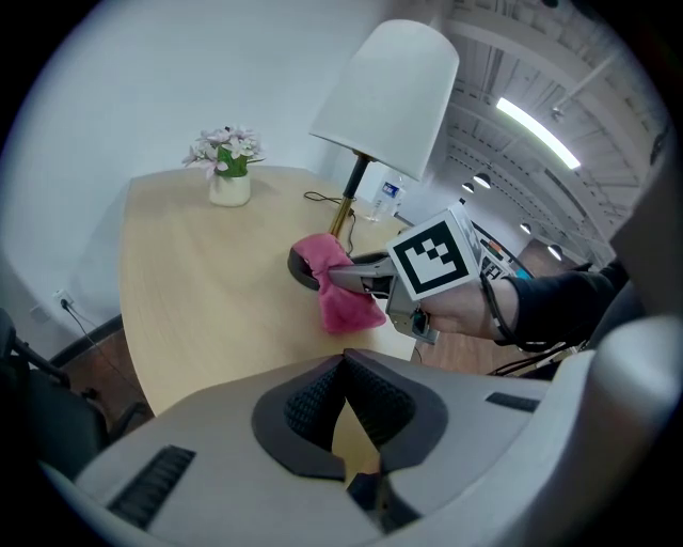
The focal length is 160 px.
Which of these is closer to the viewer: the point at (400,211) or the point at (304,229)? The point at (304,229), I think.
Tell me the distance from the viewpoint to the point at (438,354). That's 1306 millimeters.
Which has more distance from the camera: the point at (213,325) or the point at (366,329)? The point at (366,329), it's more distant.
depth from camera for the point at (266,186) That's 550 millimeters.
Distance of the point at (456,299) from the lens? Around 148 millimeters.
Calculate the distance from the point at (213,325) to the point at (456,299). It's about 282 millimeters.
